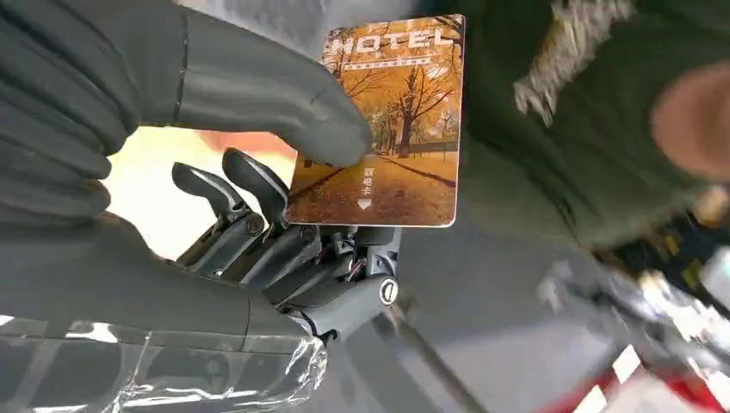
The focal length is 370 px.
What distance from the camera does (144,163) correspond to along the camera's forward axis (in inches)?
16.58

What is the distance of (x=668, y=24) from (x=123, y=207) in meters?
0.654

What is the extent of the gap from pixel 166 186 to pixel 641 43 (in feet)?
1.913

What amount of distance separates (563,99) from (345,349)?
4.039ft

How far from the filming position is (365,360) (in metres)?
1.424

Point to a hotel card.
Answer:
[387, 129]

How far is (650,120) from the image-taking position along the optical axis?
427 mm

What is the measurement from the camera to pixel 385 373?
1389 millimetres

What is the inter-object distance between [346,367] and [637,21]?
4.392ft

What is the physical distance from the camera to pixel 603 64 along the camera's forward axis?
17.88 inches

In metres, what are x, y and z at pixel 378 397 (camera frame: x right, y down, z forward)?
(0.045, 0.645, 1.265)

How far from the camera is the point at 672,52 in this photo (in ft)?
1.337

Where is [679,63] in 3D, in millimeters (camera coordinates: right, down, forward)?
(345, -160, 405)

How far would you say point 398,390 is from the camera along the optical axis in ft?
4.355

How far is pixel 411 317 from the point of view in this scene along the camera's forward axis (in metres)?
2.193
